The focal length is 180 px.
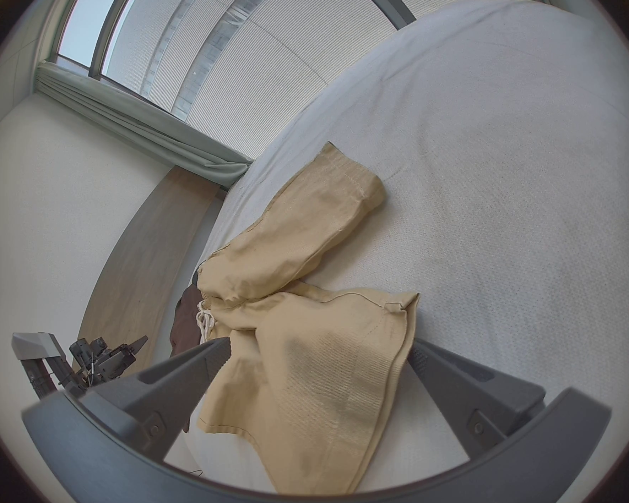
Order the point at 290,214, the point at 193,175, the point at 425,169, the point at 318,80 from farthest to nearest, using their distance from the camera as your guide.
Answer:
the point at 193,175, the point at 318,80, the point at 290,214, the point at 425,169

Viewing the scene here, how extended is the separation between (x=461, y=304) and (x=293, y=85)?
129.3 centimetres

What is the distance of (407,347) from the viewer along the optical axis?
0.074 metres

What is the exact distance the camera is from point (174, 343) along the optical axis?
463 mm

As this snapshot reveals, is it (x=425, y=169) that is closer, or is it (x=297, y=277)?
(x=425, y=169)

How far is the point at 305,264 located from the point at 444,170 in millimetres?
152

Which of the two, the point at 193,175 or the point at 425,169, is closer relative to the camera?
the point at 425,169

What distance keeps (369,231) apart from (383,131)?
16.1cm

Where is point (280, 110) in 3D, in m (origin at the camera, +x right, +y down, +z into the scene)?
(-0.224, -0.911, 1.000)

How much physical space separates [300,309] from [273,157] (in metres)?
0.706

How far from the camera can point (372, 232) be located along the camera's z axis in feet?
0.540

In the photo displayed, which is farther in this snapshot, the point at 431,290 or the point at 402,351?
the point at 431,290

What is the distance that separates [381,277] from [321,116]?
1.752ft

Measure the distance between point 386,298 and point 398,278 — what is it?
0.031 m

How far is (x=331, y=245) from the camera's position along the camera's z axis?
17.2cm

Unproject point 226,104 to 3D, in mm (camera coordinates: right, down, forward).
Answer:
(-565, -937, 909)

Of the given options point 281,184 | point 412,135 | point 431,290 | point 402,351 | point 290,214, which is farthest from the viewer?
point 281,184

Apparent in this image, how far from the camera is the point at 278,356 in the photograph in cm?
11.5

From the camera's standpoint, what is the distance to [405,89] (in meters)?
0.220

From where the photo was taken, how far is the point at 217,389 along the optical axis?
0.172m

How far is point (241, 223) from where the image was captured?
0.544 m

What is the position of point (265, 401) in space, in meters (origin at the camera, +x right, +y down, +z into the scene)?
(-0.052, 0.161, 0.162)

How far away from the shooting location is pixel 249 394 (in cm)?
17.8
